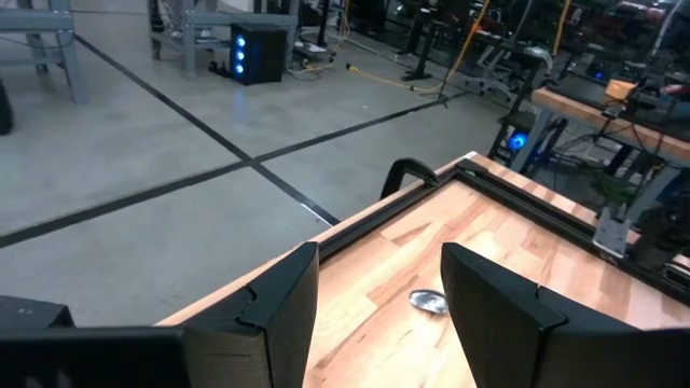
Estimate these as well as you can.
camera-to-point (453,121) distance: 3.61 m
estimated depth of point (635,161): 2.66 m
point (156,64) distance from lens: 3.19 m
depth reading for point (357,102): 3.47 m
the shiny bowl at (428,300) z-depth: 0.46 m
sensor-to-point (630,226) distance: 0.75 m
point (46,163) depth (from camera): 1.78 m
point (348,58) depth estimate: 4.75 m
